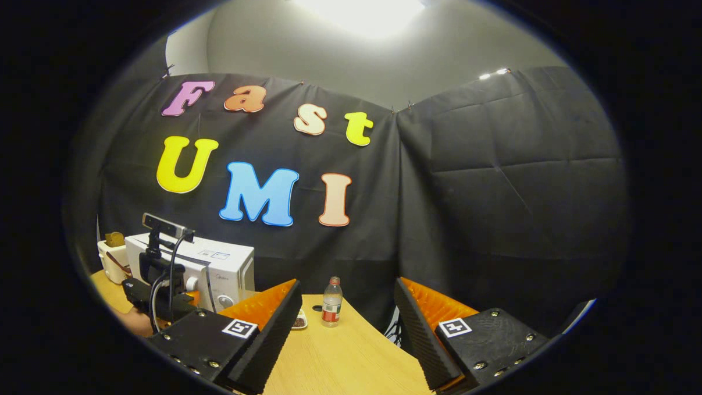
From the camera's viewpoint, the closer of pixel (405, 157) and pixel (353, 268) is pixel (353, 268).
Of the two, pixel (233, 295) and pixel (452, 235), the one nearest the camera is pixel (233, 295).
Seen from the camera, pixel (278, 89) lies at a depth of 919 mm.
